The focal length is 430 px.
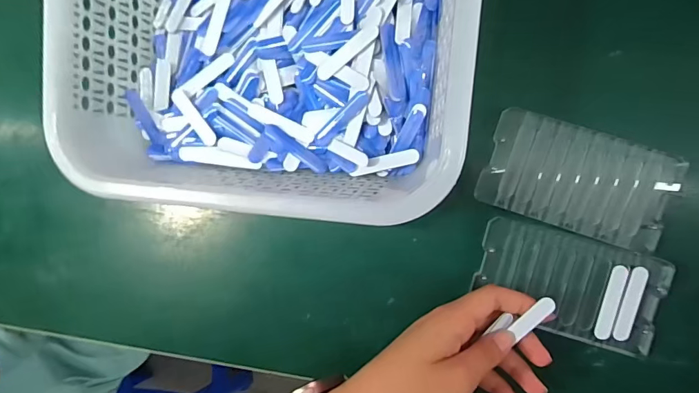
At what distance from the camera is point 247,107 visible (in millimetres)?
329

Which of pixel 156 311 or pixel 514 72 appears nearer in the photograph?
pixel 514 72

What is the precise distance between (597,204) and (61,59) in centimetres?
35.8

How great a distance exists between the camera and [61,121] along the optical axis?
0.30m

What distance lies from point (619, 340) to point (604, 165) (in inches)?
4.69

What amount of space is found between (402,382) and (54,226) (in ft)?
1.10

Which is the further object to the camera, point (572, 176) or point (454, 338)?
point (572, 176)

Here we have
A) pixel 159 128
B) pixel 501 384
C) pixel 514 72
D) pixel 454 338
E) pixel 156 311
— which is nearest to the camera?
pixel 454 338

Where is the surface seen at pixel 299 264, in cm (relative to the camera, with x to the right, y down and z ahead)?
(-3.8, 5.5, 34.9)

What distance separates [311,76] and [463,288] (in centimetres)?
18.5

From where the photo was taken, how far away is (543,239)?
28.5 centimetres

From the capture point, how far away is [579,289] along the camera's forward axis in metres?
0.28

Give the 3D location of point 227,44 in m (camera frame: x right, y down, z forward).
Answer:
(-0.088, -0.111, 0.338)

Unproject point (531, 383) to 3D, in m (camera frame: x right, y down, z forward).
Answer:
(0.117, 0.120, 0.261)

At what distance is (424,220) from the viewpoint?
0.32m

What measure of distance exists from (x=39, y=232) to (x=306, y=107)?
0.27m

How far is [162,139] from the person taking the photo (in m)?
0.34

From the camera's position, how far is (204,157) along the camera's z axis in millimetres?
330

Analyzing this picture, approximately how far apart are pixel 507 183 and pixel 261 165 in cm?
17.6

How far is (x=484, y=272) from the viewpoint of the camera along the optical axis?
29.6 centimetres

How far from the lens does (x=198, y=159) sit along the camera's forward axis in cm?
33.2

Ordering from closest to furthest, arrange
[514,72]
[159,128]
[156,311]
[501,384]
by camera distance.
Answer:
[501,384]
[514,72]
[159,128]
[156,311]

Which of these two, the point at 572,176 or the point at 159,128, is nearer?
the point at 572,176
